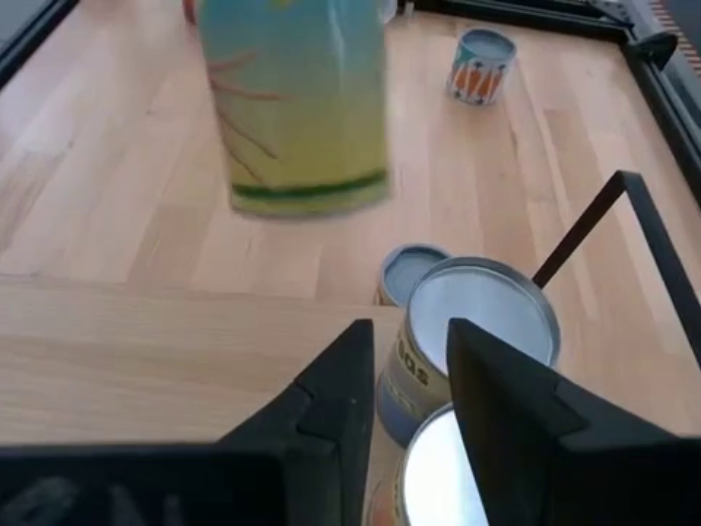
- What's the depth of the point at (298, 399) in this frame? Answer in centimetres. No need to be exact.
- 7 centimetres
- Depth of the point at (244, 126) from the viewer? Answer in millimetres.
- 160 millimetres
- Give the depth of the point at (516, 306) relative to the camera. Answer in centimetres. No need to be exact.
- 21 centimetres
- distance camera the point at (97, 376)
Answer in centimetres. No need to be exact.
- 27 centimetres
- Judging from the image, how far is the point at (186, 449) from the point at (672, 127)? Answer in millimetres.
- 648 millimetres
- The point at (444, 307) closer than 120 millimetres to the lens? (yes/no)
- no
